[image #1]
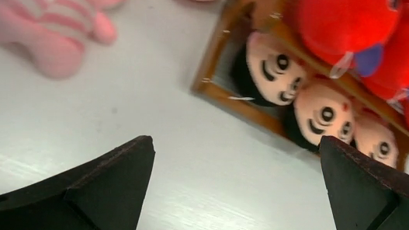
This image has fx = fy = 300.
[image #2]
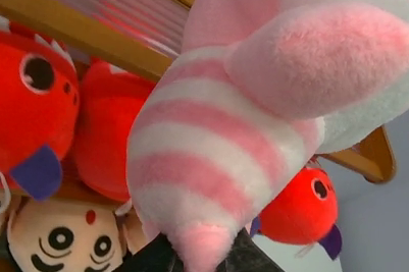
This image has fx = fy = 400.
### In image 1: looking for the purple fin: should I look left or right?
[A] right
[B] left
[A]

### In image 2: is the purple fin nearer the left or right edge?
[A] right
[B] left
[B]

